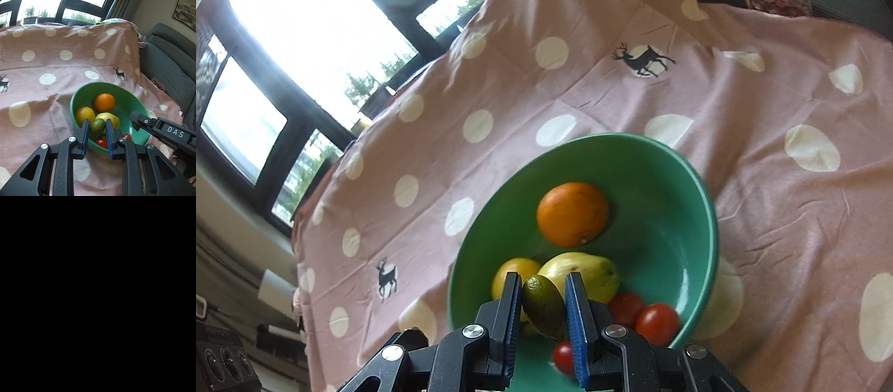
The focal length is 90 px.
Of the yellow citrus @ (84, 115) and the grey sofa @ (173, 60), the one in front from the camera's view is the yellow citrus.
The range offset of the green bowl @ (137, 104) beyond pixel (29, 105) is 7 cm.
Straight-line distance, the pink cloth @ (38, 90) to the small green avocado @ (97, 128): 25 cm.
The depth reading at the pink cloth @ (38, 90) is 26 cm.
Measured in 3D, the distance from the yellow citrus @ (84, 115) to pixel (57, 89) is 15 cm.
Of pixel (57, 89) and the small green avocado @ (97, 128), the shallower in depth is the small green avocado @ (97, 128).
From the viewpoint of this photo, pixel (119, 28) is 49 cm away.
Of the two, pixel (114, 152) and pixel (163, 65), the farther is pixel (163, 65).
